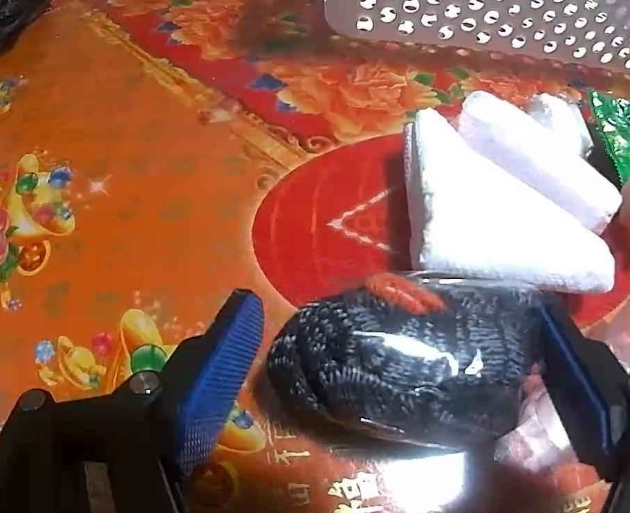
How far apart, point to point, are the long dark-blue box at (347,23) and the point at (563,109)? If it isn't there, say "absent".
absent
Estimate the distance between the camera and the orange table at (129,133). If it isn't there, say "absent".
18.6 cm.
